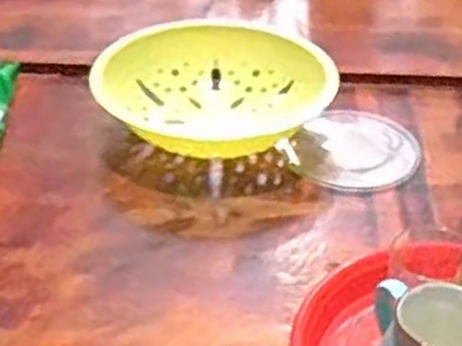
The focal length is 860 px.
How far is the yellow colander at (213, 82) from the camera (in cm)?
94.9
